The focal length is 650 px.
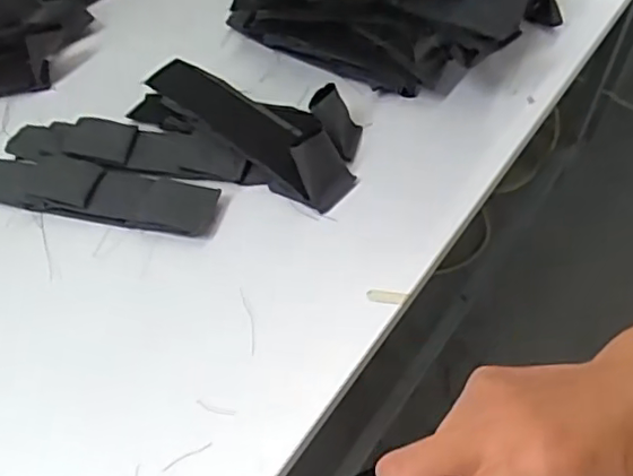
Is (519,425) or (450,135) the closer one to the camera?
(519,425)

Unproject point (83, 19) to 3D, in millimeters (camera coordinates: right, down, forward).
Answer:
(-243, -225, 693)

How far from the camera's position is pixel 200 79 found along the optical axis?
57.9 centimetres

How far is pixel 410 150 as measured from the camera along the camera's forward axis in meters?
0.547

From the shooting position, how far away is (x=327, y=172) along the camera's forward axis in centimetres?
50.4

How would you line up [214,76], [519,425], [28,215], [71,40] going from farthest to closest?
[71,40] > [214,76] > [28,215] > [519,425]

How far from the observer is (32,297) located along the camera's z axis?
1.521ft

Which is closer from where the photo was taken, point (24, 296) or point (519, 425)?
point (519, 425)

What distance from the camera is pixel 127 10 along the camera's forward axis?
701mm

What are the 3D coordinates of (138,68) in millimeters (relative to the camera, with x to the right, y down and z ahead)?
(-174, -163, 645)

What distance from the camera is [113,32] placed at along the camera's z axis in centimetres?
68.0

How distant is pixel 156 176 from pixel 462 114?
26.9 centimetres

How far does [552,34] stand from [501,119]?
0.411 ft

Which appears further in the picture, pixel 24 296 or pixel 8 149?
pixel 8 149

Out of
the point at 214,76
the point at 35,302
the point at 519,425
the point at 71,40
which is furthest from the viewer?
the point at 71,40

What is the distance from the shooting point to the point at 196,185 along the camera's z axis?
0.511m

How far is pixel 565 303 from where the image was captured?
1505 millimetres

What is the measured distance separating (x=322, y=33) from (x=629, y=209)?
1.201m

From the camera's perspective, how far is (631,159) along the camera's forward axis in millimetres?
1690

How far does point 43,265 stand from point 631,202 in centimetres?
144.3

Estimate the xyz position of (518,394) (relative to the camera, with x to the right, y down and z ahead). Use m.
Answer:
(0.073, 0.057, 0.230)

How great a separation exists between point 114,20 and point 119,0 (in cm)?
4.0

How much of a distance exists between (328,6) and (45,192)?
0.926 ft
